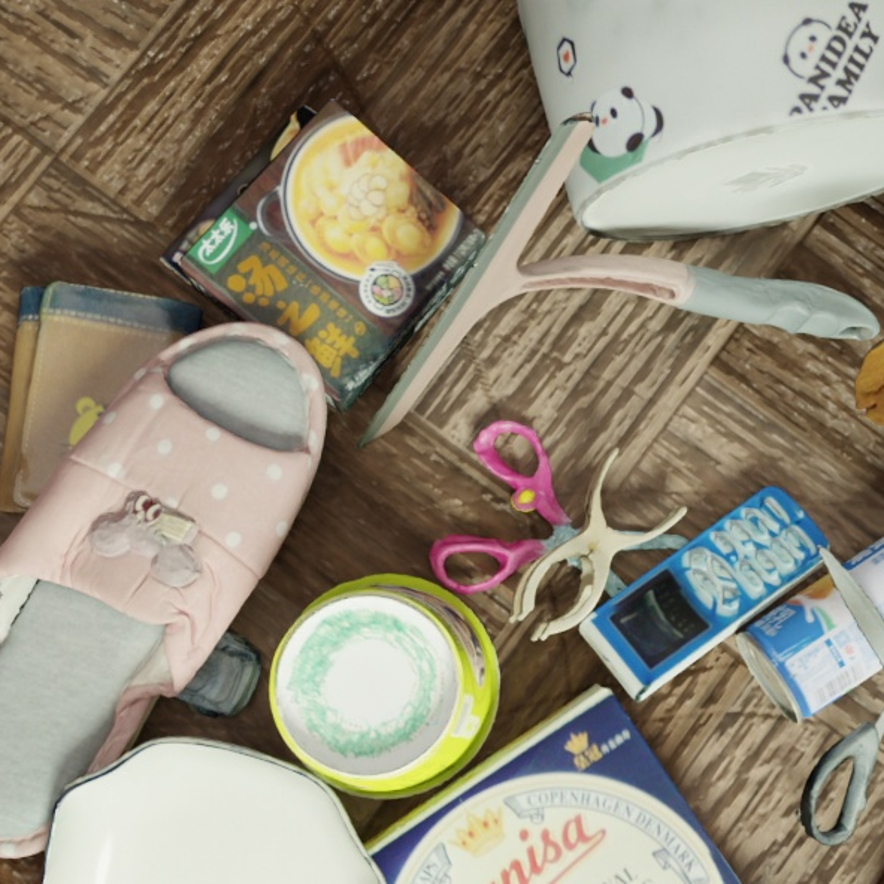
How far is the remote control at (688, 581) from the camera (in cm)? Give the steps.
Opposite edges: (605, 664), (807, 515)
Physical span parallel to the image plane ≈ 12.5 cm
Apparent span = sqrt((807 - 605)^2 + (664 - 515)^2) = 251 px
Focal length ≈ 1370 px
Distance = focal length * physical span / apparent span = 1370 * 12.5 / 251 = 68.2 cm
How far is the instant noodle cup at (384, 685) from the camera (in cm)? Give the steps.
Opposite edges: (268, 685), (499, 685)
Physical span parallel to the image plane ≈ 10.5 cm
Apparent span = 499 - 268 = 231 px
Distance = focal length * physical span / apparent span = 1370 * 10.5 / 231 = 62.3 cm
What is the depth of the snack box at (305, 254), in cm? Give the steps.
Opposite edges: (239, 174), (416, 328)
Physical span parallel to the image plane ≈ 11.8 cm
Apparent span = sqrt((416 - 239)^2 + (328 - 174)^2) = 235 px
Distance = focal length * physical span / apparent span = 1370 * 11.8 / 235 = 68.8 cm
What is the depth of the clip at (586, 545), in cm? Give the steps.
Opposite edges: (510, 622), (686, 509)
Physical span parallel to the image plane ≈ 10.2 cm
Apparent span = sqrt((686 - 510)^2 + (622 - 509)^2) = 209 px
Distance = focal length * physical span / apparent span = 1370 * 10.2 / 209 = 66.9 cm
